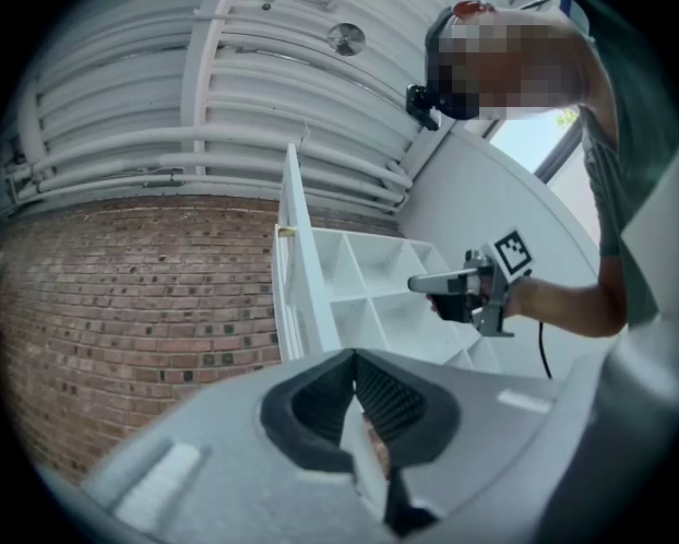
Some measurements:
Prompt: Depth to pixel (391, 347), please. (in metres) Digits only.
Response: 0.738

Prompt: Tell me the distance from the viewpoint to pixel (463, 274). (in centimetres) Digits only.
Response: 19.9

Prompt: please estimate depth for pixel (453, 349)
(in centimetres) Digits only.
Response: 62.2

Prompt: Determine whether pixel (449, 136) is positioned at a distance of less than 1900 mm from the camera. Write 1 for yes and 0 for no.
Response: 1

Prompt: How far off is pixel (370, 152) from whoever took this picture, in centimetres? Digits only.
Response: 129.2

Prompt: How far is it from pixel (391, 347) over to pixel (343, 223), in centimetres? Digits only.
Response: 94.7

